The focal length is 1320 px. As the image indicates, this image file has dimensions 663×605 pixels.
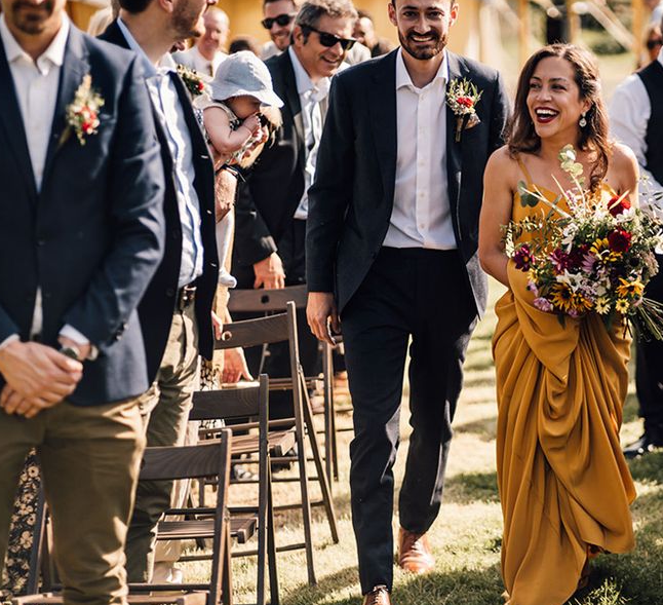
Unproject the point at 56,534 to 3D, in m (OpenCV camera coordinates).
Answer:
(-0.77, 0.65, 3.69)

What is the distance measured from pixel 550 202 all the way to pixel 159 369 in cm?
175

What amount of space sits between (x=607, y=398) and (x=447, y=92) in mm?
1392

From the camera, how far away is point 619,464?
5034mm

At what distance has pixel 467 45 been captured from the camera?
19968 millimetres

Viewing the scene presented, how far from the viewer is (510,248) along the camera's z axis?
5.01m

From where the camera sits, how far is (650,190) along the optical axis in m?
6.95

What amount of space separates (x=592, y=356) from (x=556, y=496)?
21.7 inches

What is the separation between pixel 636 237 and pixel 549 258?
1.11 ft

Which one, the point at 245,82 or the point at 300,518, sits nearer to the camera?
the point at 245,82

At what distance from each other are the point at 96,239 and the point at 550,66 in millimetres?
2238

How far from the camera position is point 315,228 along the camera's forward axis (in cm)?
548

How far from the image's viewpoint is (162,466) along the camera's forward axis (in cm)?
422

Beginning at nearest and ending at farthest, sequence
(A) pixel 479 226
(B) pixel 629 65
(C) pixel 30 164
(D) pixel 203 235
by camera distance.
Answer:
(C) pixel 30 164
(D) pixel 203 235
(A) pixel 479 226
(B) pixel 629 65

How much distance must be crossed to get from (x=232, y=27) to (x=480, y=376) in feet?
27.3

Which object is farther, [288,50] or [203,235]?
[288,50]

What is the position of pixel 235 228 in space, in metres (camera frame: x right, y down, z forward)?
(-0.54, -0.42, 7.40)

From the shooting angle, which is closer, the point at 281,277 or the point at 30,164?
the point at 30,164

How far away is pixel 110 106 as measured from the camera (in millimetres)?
3597

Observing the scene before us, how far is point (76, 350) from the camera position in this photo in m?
3.48

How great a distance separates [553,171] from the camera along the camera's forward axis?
516 cm

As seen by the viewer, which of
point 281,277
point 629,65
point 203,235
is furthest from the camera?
point 629,65

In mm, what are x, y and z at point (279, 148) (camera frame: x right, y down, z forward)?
(-297, -882, 7528)
